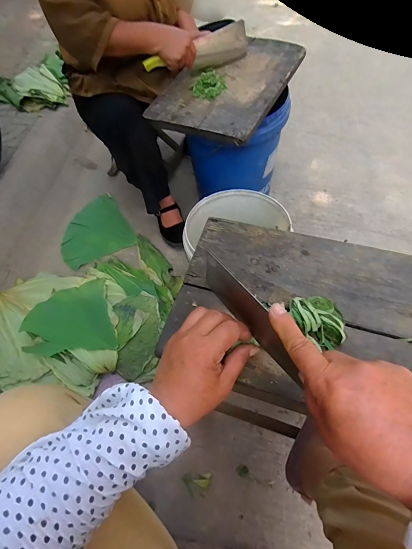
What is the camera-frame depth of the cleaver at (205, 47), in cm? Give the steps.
Opposite edges: (145, 70), (245, 29)
Actual span across the view ≈ 28.4 cm
Apparent span = √((245 - 145)² + (70 - 29)²) = 108 px
Focal length ≈ 310 px
Distance from the camera = focal length × actual span / apparent span = 310 × 28.4 / 108 = 81.5 cm
